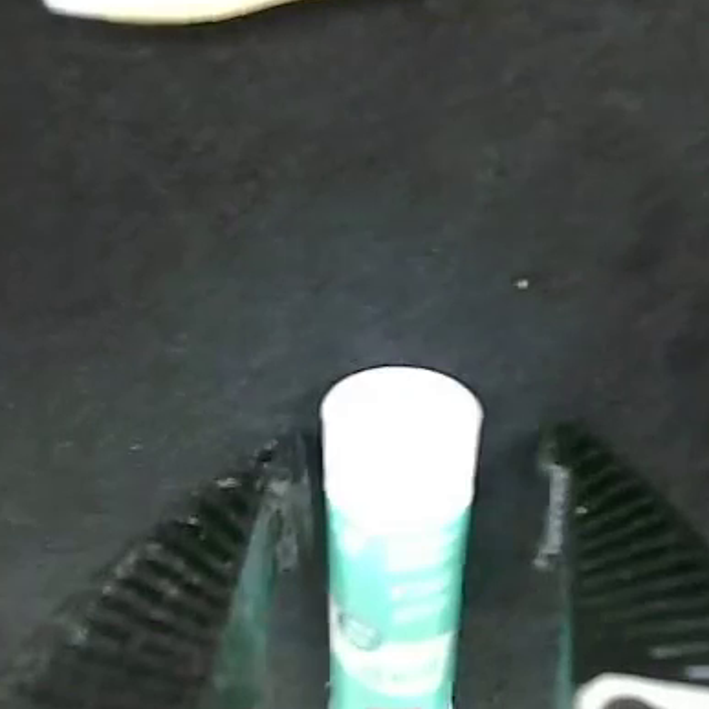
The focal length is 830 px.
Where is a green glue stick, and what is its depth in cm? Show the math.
Position in the image: (414, 460)
Edge pixels: (330, 582), (460, 582)
Size in the image = 460 − 330 = 130 px
Physical size ≈ 1.9 cm
Depth = focal length × physical size ÷ size in the image = 830 × 1.9 ÷ 130 = 12.1 cm
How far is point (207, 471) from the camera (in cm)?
12.9
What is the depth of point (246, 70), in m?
0.10
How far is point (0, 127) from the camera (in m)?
0.10
